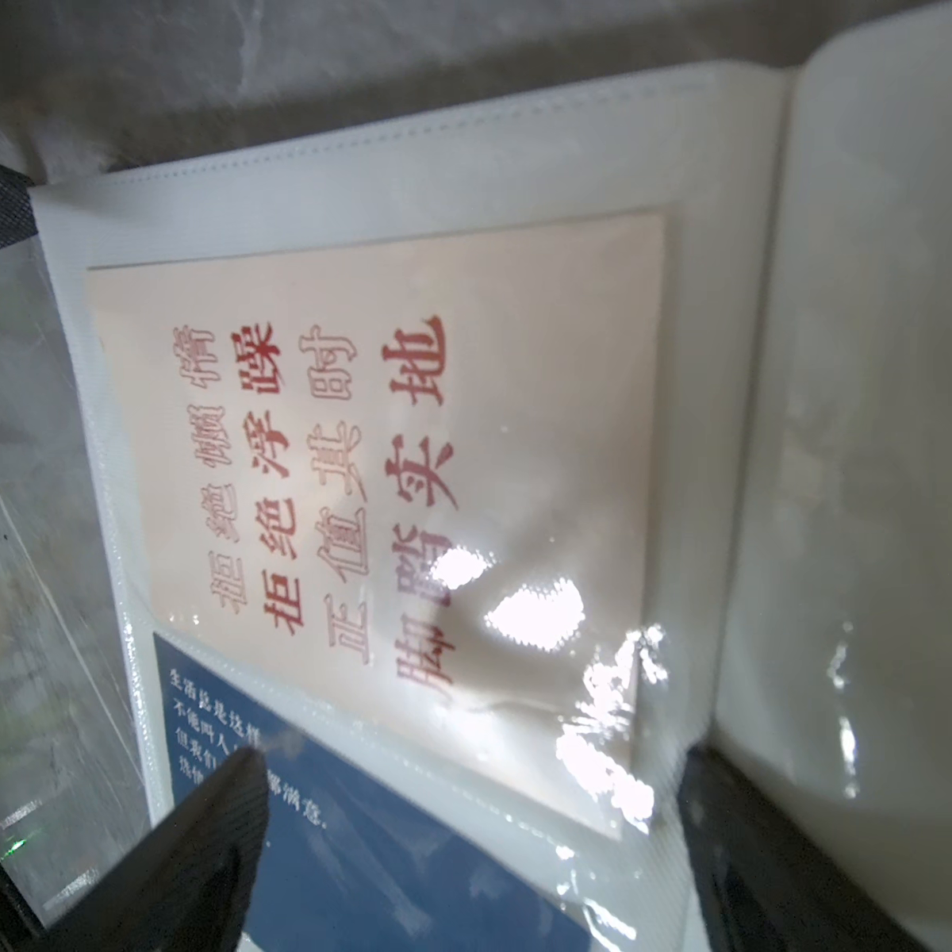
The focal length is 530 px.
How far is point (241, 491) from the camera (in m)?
0.115
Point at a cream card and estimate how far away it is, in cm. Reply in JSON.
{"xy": [391, 408], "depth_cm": 9.1}
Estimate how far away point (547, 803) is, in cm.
9.6
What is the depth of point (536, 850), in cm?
10.1
